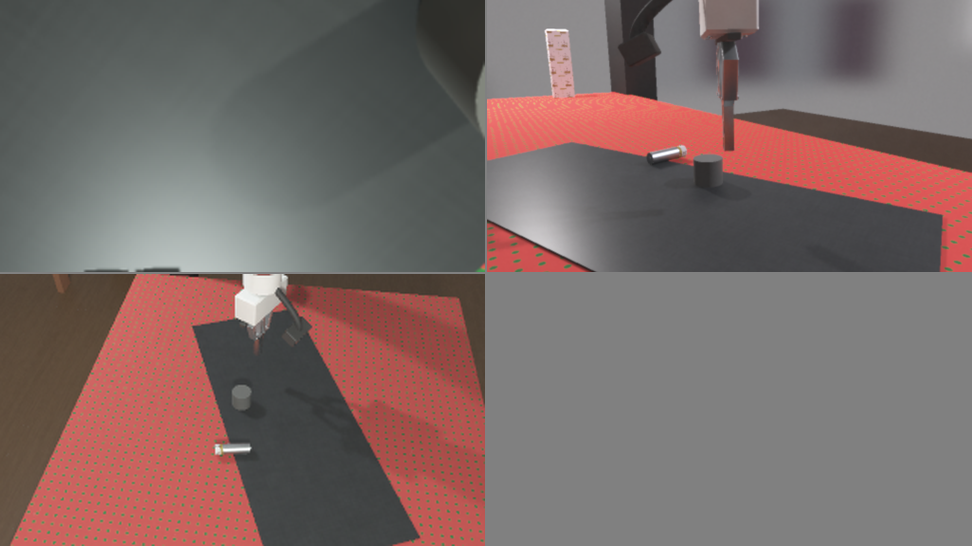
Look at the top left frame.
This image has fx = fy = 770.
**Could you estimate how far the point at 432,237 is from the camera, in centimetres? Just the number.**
21.8

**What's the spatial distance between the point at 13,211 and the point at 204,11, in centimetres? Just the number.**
7.4

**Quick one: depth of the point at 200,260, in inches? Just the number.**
8.4

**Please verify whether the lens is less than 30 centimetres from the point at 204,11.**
Yes.

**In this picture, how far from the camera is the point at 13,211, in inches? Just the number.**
7.8

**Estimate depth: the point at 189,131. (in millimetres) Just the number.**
192

